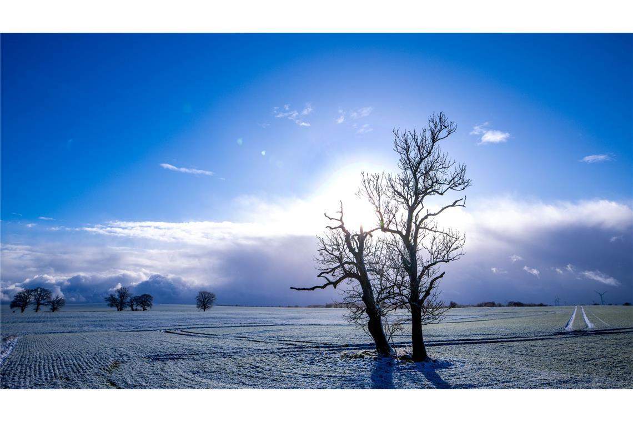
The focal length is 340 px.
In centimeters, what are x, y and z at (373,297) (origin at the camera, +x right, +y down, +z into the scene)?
(324, 492, 1922)

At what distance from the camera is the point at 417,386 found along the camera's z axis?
13953 millimetres

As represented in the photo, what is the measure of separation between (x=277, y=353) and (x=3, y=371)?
15.5 m

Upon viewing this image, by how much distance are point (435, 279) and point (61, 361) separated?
2360cm

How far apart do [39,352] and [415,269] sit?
95.9 ft

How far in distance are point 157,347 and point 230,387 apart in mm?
15840

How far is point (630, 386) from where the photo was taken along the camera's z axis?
45.5ft

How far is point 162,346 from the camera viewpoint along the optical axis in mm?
27844

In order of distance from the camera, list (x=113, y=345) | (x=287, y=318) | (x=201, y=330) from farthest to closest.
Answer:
(x=287, y=318), (x=201, y=330), (x=113, y=345)

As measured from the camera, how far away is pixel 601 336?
29.7 metres

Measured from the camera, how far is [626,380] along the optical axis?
14.6 m

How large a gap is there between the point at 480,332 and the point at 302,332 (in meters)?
19.4

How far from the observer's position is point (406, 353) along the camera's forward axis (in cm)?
1953

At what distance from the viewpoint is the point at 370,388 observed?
13805 millimetres

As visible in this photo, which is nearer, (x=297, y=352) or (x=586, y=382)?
(x=586, y=382)

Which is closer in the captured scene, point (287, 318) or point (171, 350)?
point (171, 350)

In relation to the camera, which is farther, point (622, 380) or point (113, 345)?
point (113, 345)

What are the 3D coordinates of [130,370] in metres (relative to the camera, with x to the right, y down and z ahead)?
(-10.01, 8.58, 18.14)

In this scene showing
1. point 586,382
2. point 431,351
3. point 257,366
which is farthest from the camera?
point 431,351

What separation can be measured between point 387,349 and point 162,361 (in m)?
13.7

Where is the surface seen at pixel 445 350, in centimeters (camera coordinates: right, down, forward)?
(891, 960, 2330)

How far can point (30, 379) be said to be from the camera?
55.0 feet

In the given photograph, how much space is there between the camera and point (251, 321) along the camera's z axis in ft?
199
